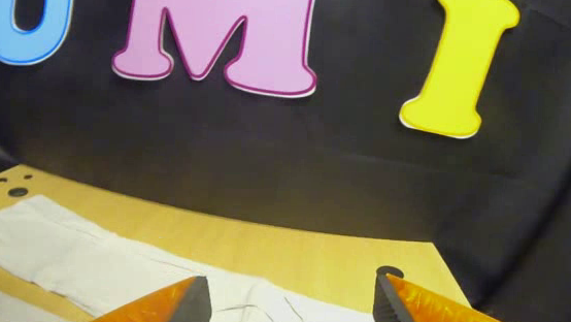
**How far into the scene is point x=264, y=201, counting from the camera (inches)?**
about 25.8 inches

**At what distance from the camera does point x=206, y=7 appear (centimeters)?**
about 45.8 centimeters

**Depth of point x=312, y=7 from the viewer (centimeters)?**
about 45.7 centimeters

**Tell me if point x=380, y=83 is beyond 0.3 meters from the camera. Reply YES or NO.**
YES

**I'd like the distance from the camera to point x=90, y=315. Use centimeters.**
about 33.6 centimeters

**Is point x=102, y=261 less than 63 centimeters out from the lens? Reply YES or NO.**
YES

